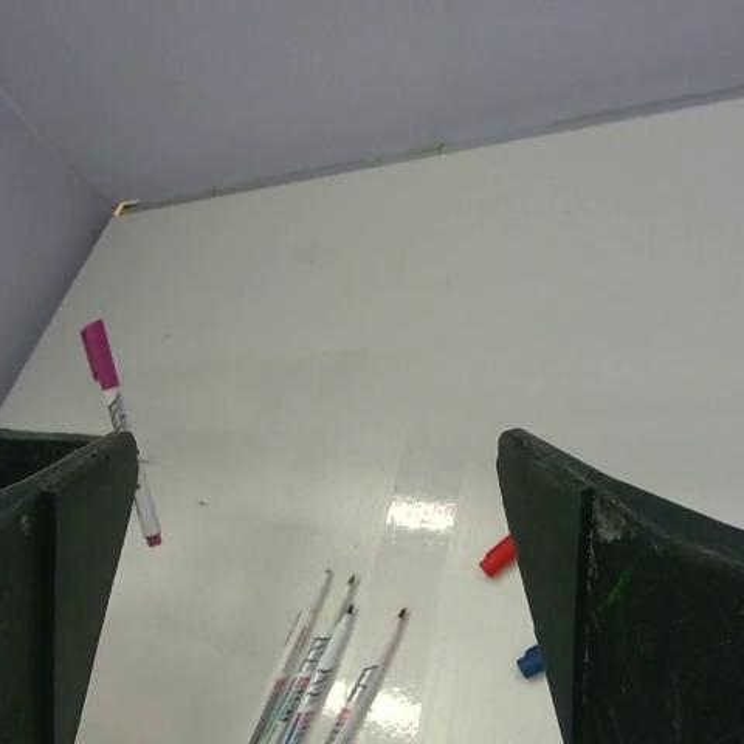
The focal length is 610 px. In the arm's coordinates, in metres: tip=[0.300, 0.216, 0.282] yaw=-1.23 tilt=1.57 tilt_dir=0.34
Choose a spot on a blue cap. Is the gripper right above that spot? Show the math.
Blue cap: at (529, 673)
Going straight down, the gripper lands at: (538, 676)
Offset right in the picture ~ -0.004 m
Offset up in the picture ~ 0.000 m
Picture right, in the arm's axes = (cos(yaw), sin(yaw)) = (cos(-1.23), sin(-1.23)) = (0.334, -0.942)
Picture up, in the arm's axes = (-sin(yaw), cos(yaw)) = (0.942, 0.334)
Move = offset right * picture right + offset up * picture up = -0.004 * (0.334, -0.942) + 0.000 * (0.942, 0.334) = (-0.001, 0.004) m
Target = tip + move = (0.300, 0.216) + (-0.001, 0.004) = (0.299, 0.220) m
Length of the move = sqrt((-0.001)**2 + 0.004**2) = 0.004 m
Lined up (within 0.02 m)? 0.004 < 0.02, so yes
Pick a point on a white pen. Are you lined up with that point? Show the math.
White pen: at (349, 721)
Going straight down, the gripper lands at: (538, 676)
Offset right in the picture ~ -0.113 m
Offset up in the picture ~ -0.015 m
Picture right, in the arm's axes = (cos(yaw), sin(yaw)) = (cos(-1.23), sin(-1.23)) = (0.334, -0.942)
Picture up, in the arm's axes = (-sin(yaw), cos(yaw)) = (0.942, 0.334)
Move = offset right * picture right + offset up * picture up = -0.113 * (0.334, -0.942) + (-0.015) * (0.942, 0.334) = (-0.052, 0.101) m
Target = tip + move = (0.300, 0.216) + (-0.052, 0.101) = (0.248, 0.317) m
Length of the move = sqrt((-0.052)**2 + 0.101**2) = 0.114 m
Lined up (within 0.02 m)? 0.114 >= 0.02, so no
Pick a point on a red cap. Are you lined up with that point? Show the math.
Red cap: at (501, 557)
Going straight down, the gripper lands at: (538, 676)
Offset right in the picture ~ -0.006 m
Offset up in the picture ~ 0.066 m
Picture right, in the arm's axes = (cos(yaw), sin(yaw)) = (cos(-1.23), sin(-1.23)) = (0.334, -0.942)
Picture up, in the arm's axes = (-sin(yaw), cos(yaw)) = (0.942, 0.334)
Move = offset right * picture right + offset up * picture up = -0.006 * (0.334, -0.942) + 0.066 * (0.942, 0.334) = (0.060, 0.028) m
Target = tip + move = (0.300, 0.216) + (0.060, 0.028) = (0.360, 0.244) m
Length of the move = sqrt(0.060**2 + 0.028**2) = 0.066 m
Lined up (within 0.02 m)? 0.066 >= 0.02, so no
